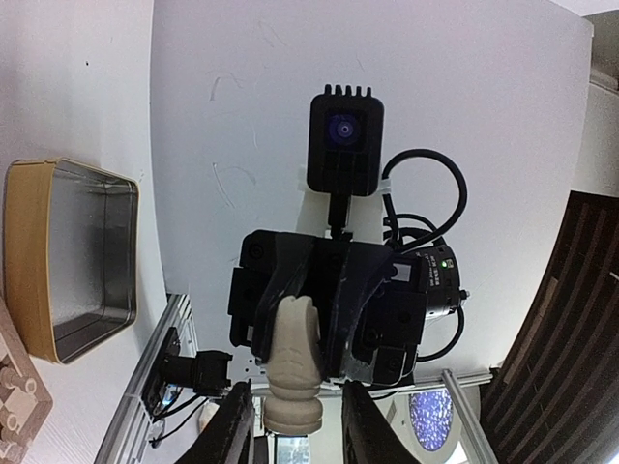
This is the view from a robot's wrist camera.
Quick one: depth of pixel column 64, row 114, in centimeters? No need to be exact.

~28 centimeters

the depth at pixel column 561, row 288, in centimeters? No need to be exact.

~169 centimeters

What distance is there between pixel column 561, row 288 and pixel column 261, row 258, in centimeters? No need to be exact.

~236 centimeters

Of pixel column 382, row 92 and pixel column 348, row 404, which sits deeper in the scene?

pixel column 382, row 92

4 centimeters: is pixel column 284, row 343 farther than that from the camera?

yes

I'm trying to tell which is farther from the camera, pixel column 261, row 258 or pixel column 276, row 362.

pixel column 261, row 258

